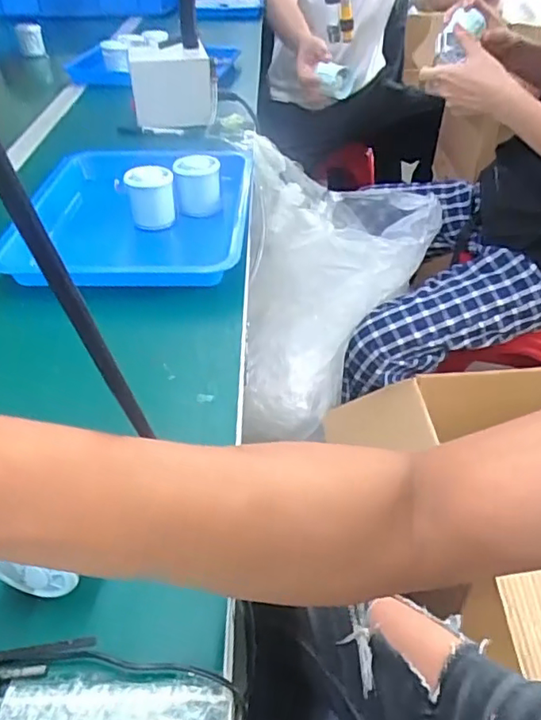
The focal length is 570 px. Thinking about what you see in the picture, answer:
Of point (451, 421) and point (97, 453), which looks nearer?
point (97, 453)

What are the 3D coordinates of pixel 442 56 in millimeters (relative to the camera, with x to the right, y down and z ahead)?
(240, -421, 832)

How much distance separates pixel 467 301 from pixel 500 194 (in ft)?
0.758

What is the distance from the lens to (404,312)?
0.954m

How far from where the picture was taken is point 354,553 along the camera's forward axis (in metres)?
0.257

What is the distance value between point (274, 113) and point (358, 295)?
2.869ft

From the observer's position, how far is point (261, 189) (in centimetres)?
89.1

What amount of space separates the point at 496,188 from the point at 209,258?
0.582 metres

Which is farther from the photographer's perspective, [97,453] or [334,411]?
[334,411]

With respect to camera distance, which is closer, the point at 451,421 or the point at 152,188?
the point at 152,188

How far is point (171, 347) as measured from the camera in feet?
1.729

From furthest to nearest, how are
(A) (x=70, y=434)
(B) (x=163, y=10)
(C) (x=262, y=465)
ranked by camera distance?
(B) (x=163, y=10), (C) (x=262, y=465), (A) (x=70, y=434)

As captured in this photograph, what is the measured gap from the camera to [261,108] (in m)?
1.709

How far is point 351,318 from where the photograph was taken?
103.5 cm

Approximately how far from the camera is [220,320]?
56.5 cm

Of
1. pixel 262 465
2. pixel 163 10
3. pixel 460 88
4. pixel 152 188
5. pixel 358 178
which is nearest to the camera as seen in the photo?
pixel 262 465

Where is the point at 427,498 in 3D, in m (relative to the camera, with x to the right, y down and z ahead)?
(0.076, 0.067, 0.272)

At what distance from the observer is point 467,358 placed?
106.1cm

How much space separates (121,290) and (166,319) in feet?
0.243

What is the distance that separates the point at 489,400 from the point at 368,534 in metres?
0.718

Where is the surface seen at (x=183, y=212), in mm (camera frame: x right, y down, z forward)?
(-107, -181, 728)

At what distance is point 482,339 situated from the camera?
0.976 meters

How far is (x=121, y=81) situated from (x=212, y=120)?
0.982 ft
